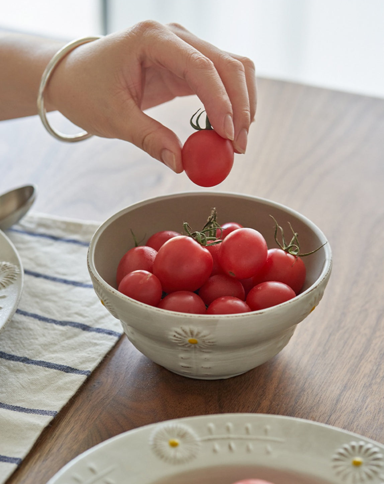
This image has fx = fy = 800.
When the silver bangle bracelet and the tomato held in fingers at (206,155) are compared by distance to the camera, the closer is the tomato held in fingers.
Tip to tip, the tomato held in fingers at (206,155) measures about 4.6cm.
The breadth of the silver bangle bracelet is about 6.5cm.
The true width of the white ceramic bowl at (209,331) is 12.4cm.
